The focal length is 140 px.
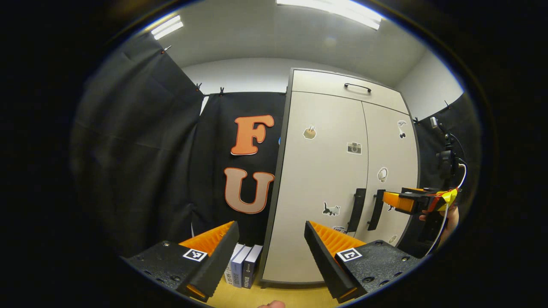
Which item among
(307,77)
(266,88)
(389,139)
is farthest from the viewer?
(266,88)

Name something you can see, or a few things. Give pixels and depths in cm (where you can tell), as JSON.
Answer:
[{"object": "black handle", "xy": [357, 86], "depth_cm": 41.6}, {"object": "wooden floor", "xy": [291, 297]}, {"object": "stand", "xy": [445, 154]}, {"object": "handles", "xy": [357, 208], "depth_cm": 29.0}]

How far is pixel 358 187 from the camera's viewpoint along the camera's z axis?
335mm

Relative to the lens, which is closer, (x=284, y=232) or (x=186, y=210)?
(x=284, y=232)

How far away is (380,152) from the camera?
34.5 cm

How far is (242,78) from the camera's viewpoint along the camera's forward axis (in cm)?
146.7

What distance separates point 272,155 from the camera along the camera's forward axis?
87.1 cm

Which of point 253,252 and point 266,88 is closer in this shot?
point 253,252

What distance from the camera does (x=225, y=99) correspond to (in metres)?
1.030

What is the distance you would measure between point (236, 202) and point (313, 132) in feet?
2.328

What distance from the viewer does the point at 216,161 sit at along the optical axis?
2.932 ft

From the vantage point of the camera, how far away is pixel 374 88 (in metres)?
0.405

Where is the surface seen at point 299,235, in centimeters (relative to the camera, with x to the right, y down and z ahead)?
(7.5, 25.6, 32.7)

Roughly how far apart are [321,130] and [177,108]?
0.836 m

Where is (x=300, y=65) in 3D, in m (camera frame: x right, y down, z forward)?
(0.409, -1.519, 1.562)

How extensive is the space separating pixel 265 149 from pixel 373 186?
2.209 feet

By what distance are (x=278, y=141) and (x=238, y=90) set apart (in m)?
0.780

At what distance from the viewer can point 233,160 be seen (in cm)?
88.4
